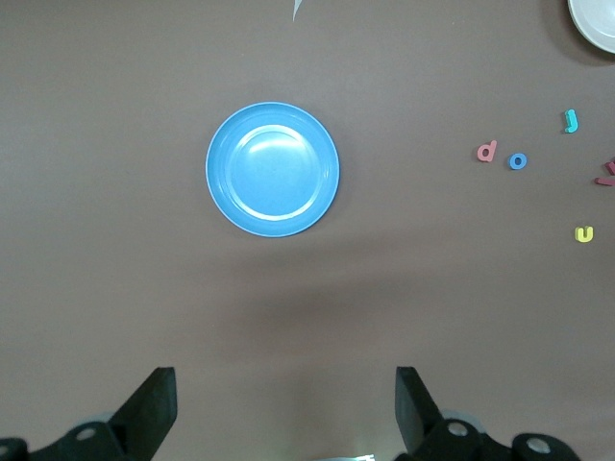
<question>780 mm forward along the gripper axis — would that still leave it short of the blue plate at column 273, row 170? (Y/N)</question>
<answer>N</answer>
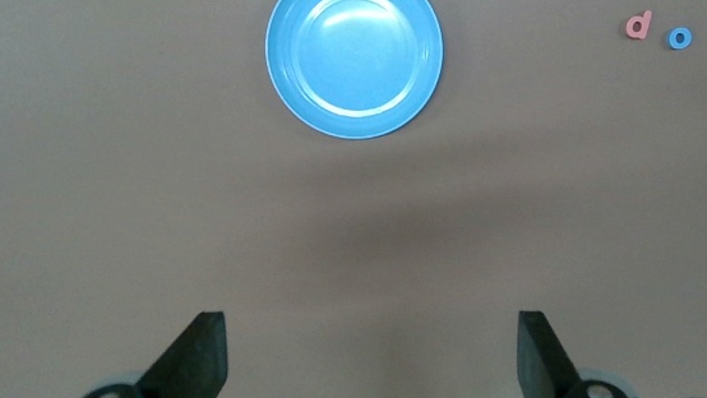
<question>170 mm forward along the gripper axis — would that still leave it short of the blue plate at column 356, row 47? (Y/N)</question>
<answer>Y</answer>
